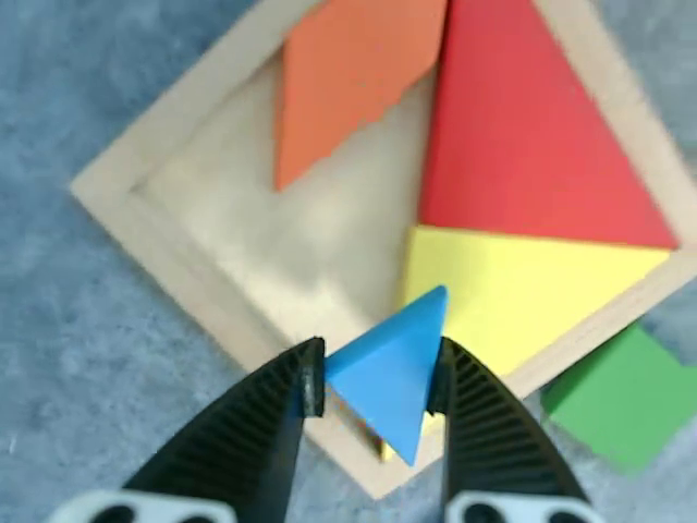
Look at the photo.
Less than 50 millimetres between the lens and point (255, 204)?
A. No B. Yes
A. No
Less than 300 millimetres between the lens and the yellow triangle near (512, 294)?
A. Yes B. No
A. Yes
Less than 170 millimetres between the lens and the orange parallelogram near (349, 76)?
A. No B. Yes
B. Yes
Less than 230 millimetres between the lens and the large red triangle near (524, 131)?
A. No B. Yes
B. Yes
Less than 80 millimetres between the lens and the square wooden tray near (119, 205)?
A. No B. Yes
A. No
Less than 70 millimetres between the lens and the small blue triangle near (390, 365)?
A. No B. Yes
A. No
